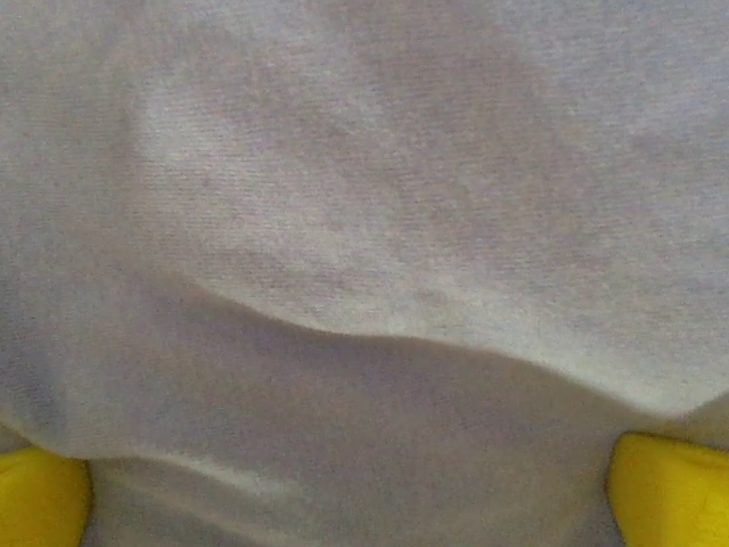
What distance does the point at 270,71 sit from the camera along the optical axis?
0.252 ft

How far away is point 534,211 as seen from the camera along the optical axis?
0.08m

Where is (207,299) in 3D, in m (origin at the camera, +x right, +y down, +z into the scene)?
(-0.026, 0.004, 0.084)

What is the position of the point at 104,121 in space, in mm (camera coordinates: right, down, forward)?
(-41, -24, 79)

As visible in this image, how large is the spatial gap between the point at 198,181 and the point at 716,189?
0.08 m

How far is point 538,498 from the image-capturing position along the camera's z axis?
0.313ft

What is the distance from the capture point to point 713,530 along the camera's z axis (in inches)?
2.79

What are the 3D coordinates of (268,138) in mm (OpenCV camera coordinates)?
(-15, -21, 79)

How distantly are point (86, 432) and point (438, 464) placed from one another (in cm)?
6.0

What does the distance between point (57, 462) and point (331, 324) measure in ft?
0.17

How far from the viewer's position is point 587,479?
0.317 feet

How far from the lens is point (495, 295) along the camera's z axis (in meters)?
0.09

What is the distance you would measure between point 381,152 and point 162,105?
1.34 inches

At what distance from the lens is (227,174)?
0.08 m

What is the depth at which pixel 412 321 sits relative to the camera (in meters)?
0.09

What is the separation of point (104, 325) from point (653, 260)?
89 mm

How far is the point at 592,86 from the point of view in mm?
79

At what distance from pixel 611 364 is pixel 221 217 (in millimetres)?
68
